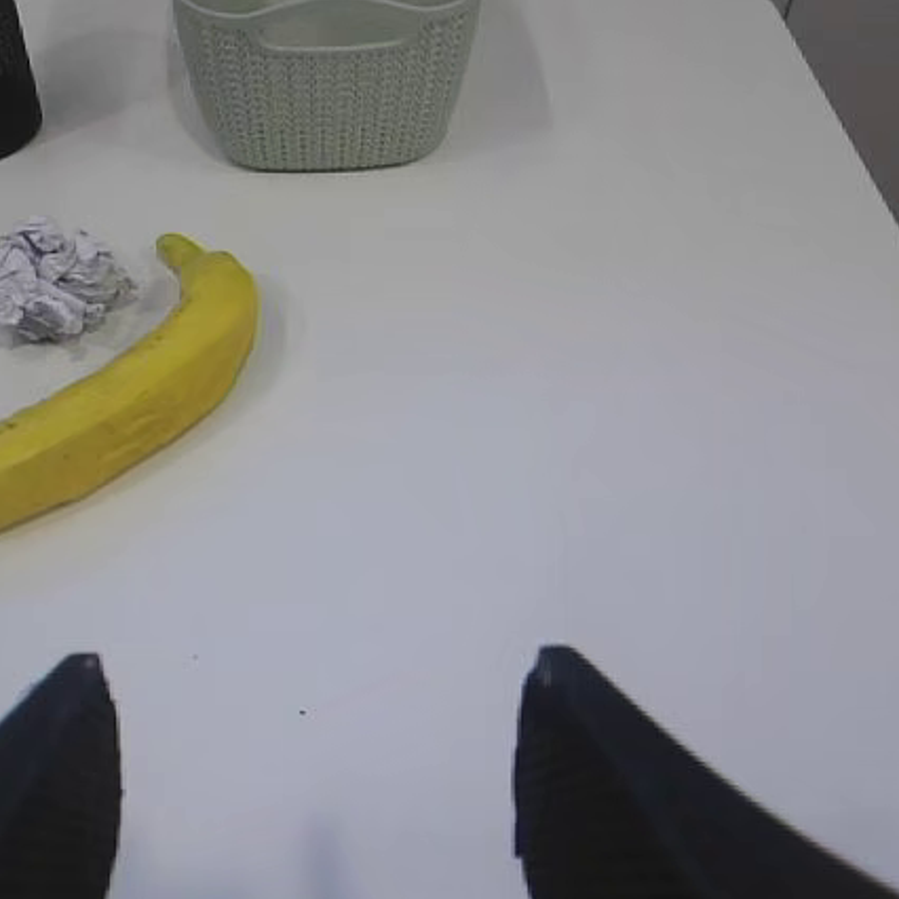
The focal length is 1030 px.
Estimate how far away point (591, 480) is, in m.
0.415
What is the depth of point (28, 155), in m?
0.561
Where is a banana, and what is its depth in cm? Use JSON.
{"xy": [60, 448], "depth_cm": 38.9}
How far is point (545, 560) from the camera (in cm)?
39.2
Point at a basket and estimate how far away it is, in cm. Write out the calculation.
Pixel: (309, 81)
Opposite edges: (193, 83), (461, 83)
Span in pixels = 461 - 193 = 268 px
Actual span ≈ 13.3 cm
Depth = focal length * actual span / span in pixels = 1030 * 13.3 / 268 = 51.1 cm
